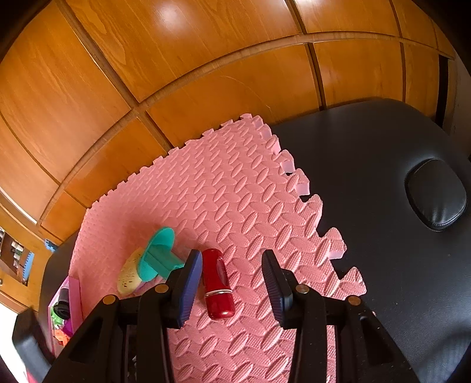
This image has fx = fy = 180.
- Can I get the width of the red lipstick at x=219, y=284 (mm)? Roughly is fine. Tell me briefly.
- Around 24 mm, I'd say.
